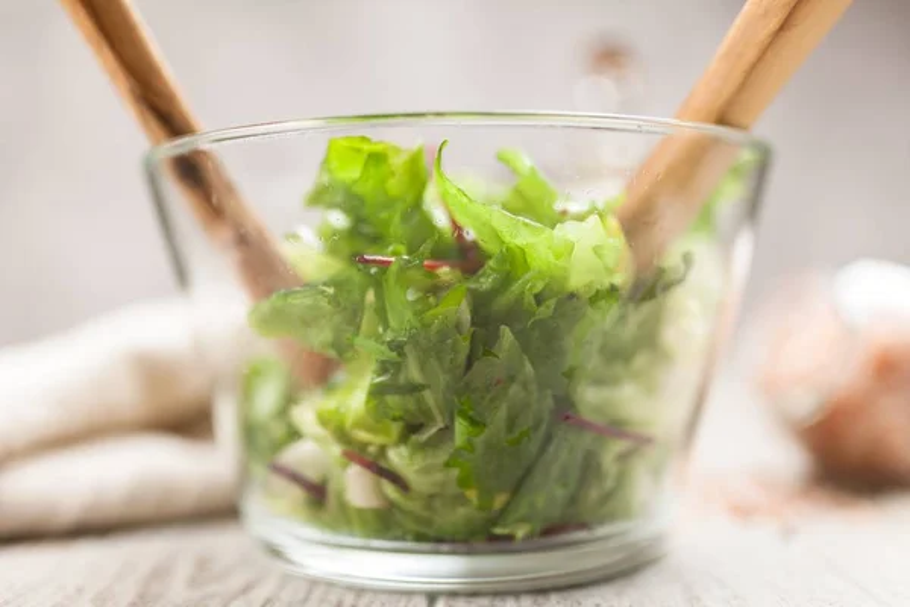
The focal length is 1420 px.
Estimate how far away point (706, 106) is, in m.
0.484
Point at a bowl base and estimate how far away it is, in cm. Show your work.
Position in the image: (458, 566)
Edges: (249, 530), (658, 557)
Size in the image = √((658 − 249)² + (557 − 530)²) = 410 px
Actual size ≈ 13.7 cm
Depth = focal length × actual size ÷ size in the image = 1420 × 13.7 ÷ 410 = 47.4 cm
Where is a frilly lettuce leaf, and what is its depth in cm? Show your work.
Position in the image: (542, 243)
Edges: (440, 194), (628, 276)
Size in the image = √((628 − 440)² + (276 − 194)²) = 205 px
Actual size ≈ 6.3 cm
Depth = focal length × actual size ÷ size in the image = 1420 × 6.3 ÷ 205 = 43.6 cm
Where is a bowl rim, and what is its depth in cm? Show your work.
Position in the image: (455, 120)
Edges: (150, 147), (760, 138)
Size in the image = √((760 − 150)² + (147 − 138)²) = 610 px
Actual size ≈ 19.8 cm
Depth = focal length × actual size ÷ size in the image = 1420 × 19.8 ÷ 610 = 46.1 cm
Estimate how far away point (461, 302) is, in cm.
43.6
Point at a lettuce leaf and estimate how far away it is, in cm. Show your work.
Position in the image: (499, 424)
Edges: (484, 509), (510, 331)
Size in the image = √((510 − 484)² + (509 − 331)²) = 180 px
Actual size ≈ 5.6 cm
Depth = focal length × actual size ÷ size in the image = 1420 × 5.6 ÷ 180 = 44.2 cm
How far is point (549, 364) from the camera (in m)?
0.446
